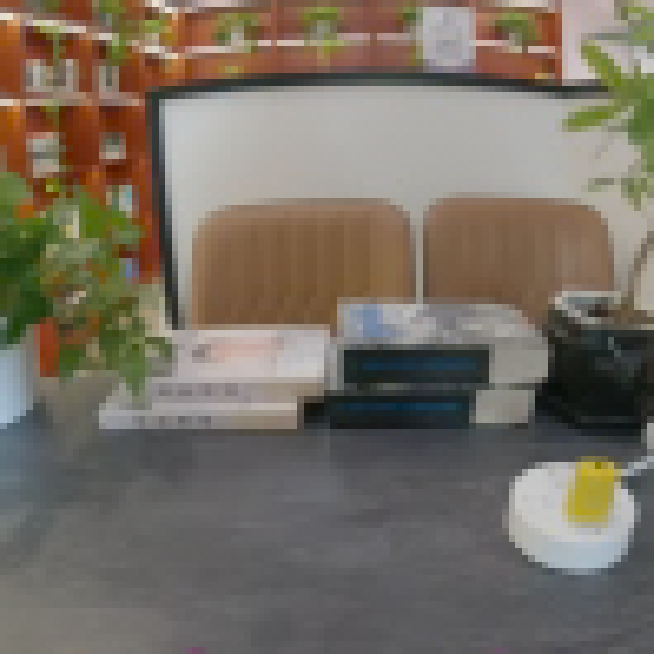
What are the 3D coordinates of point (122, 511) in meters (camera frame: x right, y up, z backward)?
(-0.172, -0.148, -0.443)

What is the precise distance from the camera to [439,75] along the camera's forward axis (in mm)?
1454

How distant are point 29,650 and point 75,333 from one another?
369 mm

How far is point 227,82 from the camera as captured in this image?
4.906ft

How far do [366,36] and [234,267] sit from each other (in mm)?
4049

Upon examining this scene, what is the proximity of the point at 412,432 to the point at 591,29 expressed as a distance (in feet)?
15.424

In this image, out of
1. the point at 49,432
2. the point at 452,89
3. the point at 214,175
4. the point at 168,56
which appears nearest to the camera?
the point at 49,432

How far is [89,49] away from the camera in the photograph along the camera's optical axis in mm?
2893

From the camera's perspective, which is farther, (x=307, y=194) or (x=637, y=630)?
(x=307, y=194)

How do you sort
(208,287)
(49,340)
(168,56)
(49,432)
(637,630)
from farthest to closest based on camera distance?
(168,56) → (49,340) → (208,287) → (49,432) → (637,630)

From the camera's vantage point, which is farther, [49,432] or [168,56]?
[168,56]

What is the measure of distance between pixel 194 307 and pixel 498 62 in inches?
166.77

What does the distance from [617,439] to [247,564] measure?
37.7 cm

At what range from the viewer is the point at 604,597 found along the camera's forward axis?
0.328 meters

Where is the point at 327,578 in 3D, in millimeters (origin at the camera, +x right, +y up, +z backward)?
(0, -169, -367)

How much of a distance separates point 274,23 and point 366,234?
411.0 centimetres

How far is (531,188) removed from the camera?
1.557 metres

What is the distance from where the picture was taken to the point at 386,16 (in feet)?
14.052

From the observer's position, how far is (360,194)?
158.7 centimetres

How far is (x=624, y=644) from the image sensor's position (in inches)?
11.29

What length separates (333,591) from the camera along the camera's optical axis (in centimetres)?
35.4

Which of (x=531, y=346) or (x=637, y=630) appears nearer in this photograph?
(x=637, y=630)

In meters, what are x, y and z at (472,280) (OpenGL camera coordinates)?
(0.274, 0.094, -1.079)
